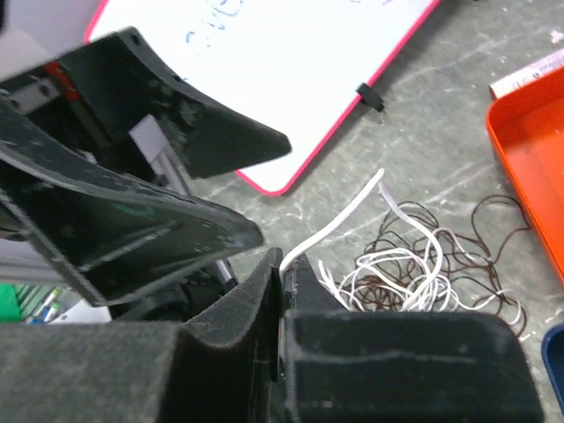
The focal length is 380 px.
the spot at (387, 143) or the spot at (206, 256) in front: the spot at (206, 256)
measured depth of the spot at (449, 227): 366 millimeters
the spot at (42, 139) z distance from camera: 150 millimeters
the spot at (421, 26) to the spot at (535, 241) depth separation: 111 millimeters
range the spot at (206, 256) to the spot at (271, 84): 316 millimeters
the spot at (271, 84) depth estimate: 441 millimeters
